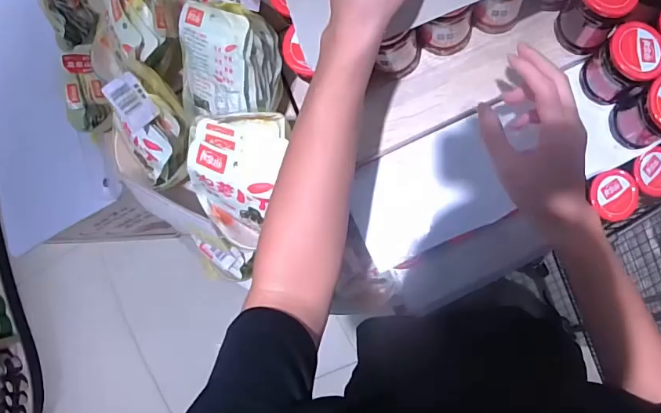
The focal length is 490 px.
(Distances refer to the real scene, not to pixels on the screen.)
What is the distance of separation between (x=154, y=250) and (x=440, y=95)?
1284 millimetres

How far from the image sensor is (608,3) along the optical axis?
0.380 metres

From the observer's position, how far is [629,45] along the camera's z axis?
396 mm

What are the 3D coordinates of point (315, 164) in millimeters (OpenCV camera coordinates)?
(-12, -31, 368)

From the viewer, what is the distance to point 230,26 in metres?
0.443

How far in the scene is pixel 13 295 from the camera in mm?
1697

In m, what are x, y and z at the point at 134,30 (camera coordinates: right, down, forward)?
(-0.232, -0.186, 0.490)

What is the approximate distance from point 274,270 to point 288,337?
56mm

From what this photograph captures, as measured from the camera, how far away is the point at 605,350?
361 millimetres

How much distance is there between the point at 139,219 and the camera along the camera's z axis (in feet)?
3.942

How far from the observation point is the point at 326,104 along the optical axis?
357mm

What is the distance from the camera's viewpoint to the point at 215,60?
47.3 cm

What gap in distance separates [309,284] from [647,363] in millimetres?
303

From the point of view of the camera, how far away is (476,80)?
0.537 metres

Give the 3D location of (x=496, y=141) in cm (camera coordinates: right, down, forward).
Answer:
(12.8, -5.1, 35.9)
